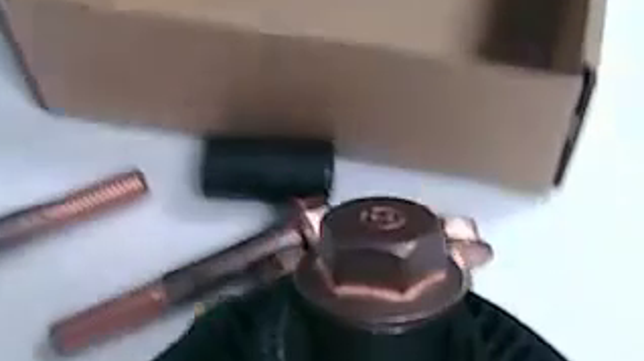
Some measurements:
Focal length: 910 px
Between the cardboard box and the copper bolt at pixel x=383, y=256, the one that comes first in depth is the copper bolt.
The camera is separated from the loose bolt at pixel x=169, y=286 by 227 mm.
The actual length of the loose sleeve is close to 35 mm.
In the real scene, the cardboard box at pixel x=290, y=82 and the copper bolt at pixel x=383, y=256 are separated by 128 mm, point to point.
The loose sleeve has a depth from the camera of 241 mm.
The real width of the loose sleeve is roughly 18 mm.
